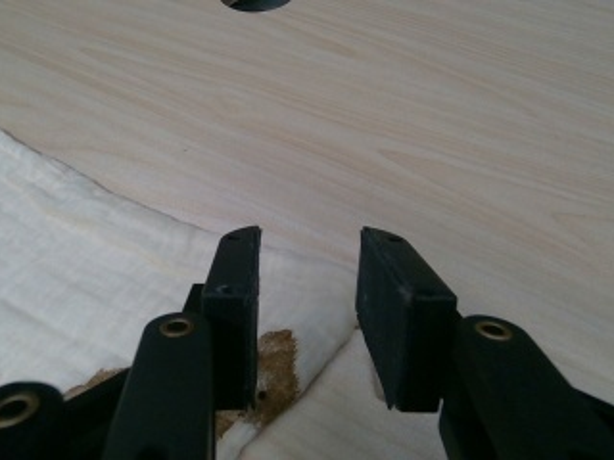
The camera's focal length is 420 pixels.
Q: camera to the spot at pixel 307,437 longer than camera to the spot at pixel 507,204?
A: no
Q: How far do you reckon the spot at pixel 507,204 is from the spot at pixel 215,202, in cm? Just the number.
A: 12.0
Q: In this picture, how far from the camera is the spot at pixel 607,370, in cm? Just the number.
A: 14.6
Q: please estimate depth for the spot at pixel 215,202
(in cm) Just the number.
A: 17.5
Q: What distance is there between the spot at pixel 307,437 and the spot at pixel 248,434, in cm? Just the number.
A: 1.9
